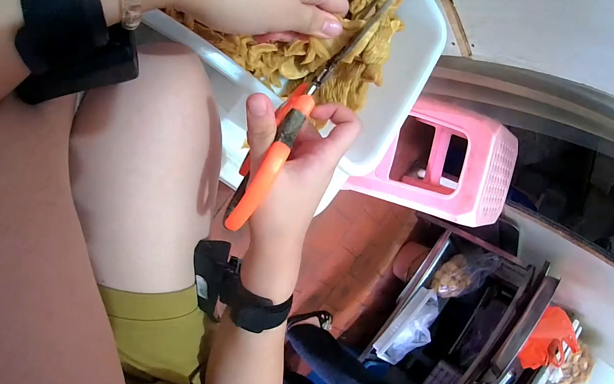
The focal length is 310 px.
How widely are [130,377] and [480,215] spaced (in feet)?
2.59

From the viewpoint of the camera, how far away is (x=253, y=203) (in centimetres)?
19.7

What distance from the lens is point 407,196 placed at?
0.78m

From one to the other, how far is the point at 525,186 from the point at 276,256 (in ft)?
8.18

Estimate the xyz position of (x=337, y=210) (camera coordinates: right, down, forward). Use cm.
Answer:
(10.1, 6.0, 102.6)

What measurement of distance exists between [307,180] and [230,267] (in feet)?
0.35

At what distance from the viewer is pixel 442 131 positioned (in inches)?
42.16

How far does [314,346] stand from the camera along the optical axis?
3.089 feet

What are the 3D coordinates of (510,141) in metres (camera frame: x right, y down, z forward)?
(0.568, -0.159, 0.718)

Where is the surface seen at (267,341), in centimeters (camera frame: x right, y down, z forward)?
(-3.4, 13.0, 24.4)

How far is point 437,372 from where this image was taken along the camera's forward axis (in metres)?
1.31

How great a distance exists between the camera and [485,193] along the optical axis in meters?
0.69

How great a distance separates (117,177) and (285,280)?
15.1 cm

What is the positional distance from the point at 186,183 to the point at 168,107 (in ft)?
0.19

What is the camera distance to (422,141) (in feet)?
3.77

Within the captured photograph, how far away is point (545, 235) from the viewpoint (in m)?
0.83

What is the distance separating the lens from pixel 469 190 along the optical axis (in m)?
0.67
